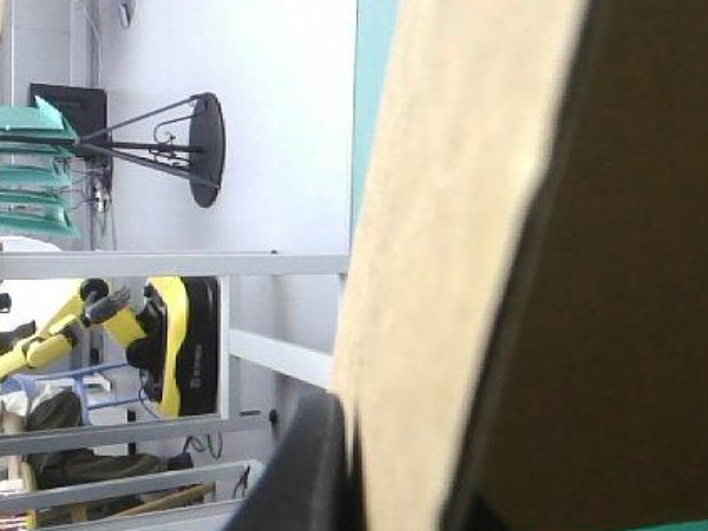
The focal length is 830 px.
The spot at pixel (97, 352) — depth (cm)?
The depth is 375.8 cm.
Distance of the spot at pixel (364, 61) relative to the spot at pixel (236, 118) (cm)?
Somewhere around 280.1 cm.
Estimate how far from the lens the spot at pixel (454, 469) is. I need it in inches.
About 2.4 in from the camera.
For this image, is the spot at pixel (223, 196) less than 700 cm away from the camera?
Yes
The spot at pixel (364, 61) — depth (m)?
It's about 0.520 m away.
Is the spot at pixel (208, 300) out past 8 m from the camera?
No
